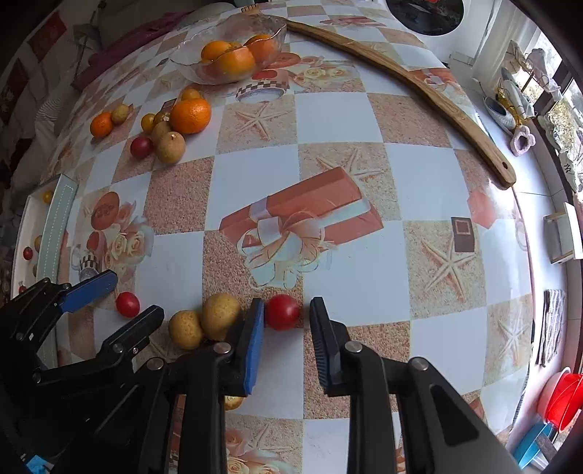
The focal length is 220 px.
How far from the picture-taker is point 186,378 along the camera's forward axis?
0.06 metres

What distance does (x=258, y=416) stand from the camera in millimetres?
116

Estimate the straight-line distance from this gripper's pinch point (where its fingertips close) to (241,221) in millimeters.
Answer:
65

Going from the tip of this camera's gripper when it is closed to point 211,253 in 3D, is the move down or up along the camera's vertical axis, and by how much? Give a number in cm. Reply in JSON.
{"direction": "up", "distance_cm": 3.3}

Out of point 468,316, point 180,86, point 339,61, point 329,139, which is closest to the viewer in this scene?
point 468,316

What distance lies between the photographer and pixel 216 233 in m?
0.15

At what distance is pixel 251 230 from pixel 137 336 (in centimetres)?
10.2

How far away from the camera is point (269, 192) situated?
14.8 cm

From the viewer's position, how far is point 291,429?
0.11 metres

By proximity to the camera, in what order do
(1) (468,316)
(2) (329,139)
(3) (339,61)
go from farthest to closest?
(3) (339,61), (2) (329,139), (1) (468,316)

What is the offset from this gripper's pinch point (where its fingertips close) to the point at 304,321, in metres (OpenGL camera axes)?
(0.010, -0.006, 0.002)

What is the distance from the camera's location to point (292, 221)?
0.14 meters

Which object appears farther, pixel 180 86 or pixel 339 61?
pixel 180 86

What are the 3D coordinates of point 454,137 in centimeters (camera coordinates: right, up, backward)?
(14.8, 9.8, -13.7)

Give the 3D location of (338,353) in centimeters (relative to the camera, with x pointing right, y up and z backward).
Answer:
(1.8, -3.6, -7.1)

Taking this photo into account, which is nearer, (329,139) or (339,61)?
(329,139)

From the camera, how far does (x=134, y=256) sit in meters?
0.15

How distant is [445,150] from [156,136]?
246 millimetres

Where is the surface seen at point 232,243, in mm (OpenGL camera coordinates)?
(-35, 4, -144)

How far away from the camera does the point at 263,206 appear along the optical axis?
0.480 feet

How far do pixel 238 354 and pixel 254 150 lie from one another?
0.14 metres

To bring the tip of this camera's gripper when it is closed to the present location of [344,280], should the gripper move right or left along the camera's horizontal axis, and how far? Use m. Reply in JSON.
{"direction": "right", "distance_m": 0.033}

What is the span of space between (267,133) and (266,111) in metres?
0.03

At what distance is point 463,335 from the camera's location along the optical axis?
0.349 ft

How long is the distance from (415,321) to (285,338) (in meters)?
0.08

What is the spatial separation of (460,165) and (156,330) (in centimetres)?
27.1

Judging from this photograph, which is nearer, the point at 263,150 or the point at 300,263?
the point at 300,263
